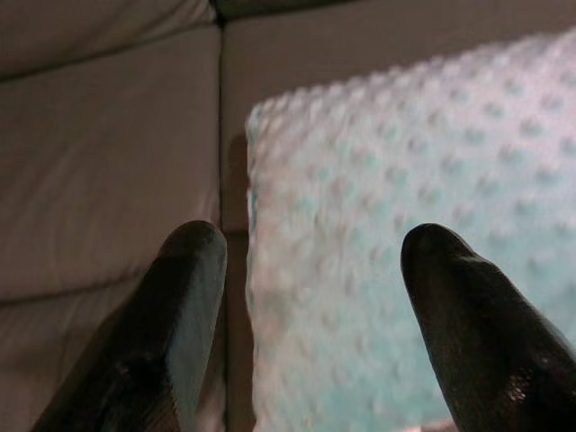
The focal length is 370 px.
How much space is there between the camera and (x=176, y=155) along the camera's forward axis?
0.371 meters

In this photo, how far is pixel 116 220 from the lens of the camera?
347 millimetres

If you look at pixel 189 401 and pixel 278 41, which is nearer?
pixel 189 401

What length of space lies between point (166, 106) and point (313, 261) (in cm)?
27.0

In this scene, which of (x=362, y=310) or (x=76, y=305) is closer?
(x=362, y=310)

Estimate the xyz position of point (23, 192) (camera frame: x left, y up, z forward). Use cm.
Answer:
(27.4, 2.3, 37.4)

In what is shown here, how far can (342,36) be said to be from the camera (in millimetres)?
409

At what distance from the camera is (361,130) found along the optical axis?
0.245 metres

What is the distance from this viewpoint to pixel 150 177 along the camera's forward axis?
36.2 centimetres

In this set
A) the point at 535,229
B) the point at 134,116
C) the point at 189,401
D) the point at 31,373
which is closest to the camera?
the point at 189,401

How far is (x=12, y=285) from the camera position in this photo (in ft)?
1.108

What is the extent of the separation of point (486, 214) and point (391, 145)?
70mm

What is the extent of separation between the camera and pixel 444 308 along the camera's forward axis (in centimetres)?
7.6

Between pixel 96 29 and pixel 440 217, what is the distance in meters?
0.438

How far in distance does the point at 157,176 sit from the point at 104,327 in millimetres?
316

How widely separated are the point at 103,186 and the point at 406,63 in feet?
1.083

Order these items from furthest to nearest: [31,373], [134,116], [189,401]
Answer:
[134,116] > [31,373] > [189,401]

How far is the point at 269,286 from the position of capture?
0.783ft

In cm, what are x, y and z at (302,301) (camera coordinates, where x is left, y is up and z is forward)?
(-0.7, -5.3, 22.7)

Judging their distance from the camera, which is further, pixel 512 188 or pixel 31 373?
pixel 31 373

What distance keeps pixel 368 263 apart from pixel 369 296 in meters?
0.019

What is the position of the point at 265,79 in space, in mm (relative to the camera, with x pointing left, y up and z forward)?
(28, 149, 404)

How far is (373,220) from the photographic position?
0.735 feet
